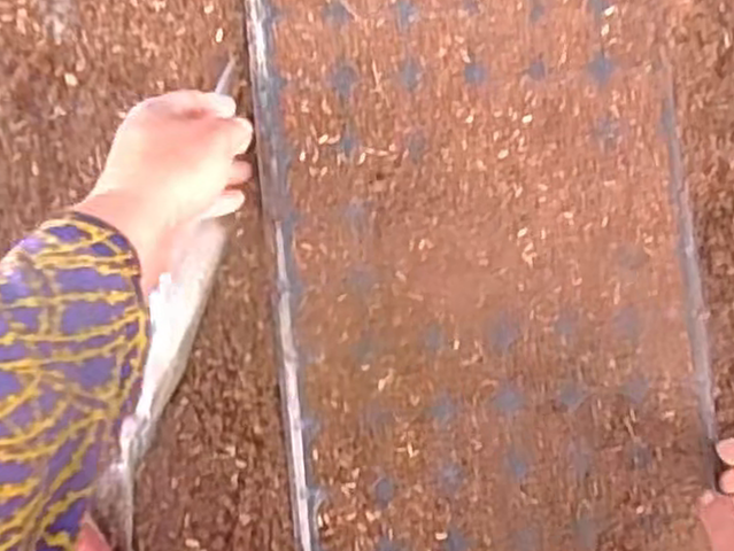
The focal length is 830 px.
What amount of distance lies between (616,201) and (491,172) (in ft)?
0.284

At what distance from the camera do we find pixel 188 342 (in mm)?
553

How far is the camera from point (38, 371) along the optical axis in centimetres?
32.7

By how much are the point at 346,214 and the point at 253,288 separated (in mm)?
81

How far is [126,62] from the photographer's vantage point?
58.2 centimetres

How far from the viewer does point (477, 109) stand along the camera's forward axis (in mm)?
551

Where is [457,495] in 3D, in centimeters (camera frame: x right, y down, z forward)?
(6.0, 14.1, 52.1)

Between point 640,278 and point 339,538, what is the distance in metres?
0.258

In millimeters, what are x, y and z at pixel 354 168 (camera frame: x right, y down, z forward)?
(-4, -67, 540)

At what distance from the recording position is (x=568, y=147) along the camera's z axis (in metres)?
0.549

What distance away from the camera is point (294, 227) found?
1.751 ft

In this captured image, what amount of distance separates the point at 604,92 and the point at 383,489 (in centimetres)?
30.0

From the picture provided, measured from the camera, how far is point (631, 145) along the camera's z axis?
1.794ft

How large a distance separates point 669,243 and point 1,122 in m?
0.441

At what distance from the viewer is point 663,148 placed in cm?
54.5

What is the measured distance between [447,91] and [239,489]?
11.53 inches

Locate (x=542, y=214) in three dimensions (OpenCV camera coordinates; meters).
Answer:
(0.119, -0.040, 0.546)

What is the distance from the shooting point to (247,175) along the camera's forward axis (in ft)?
1.811
